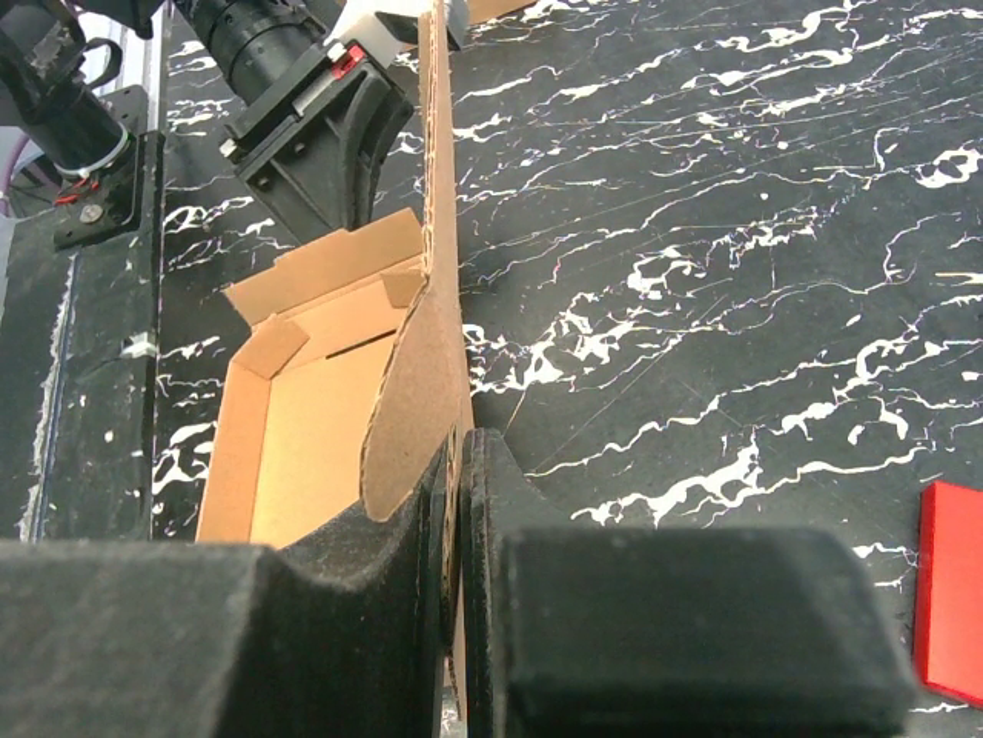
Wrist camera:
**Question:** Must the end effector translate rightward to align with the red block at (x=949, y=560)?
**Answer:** Yes

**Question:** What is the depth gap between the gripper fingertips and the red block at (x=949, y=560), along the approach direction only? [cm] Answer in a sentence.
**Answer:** Ignoring sideways offset, the red block at (x=949, y=560) is ahead of the fingertips along the approach axis by 1.4 centimetres.

